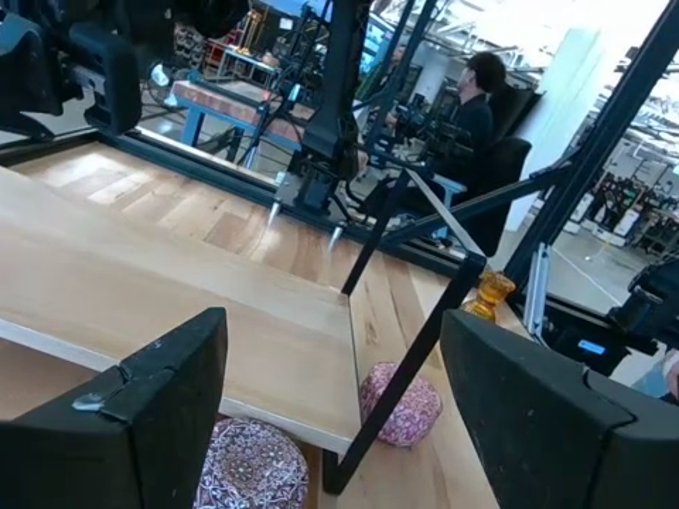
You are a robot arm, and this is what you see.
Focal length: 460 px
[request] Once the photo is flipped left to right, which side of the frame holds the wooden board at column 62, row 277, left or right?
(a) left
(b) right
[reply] b
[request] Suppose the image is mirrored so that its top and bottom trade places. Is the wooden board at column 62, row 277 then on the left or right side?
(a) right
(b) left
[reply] b
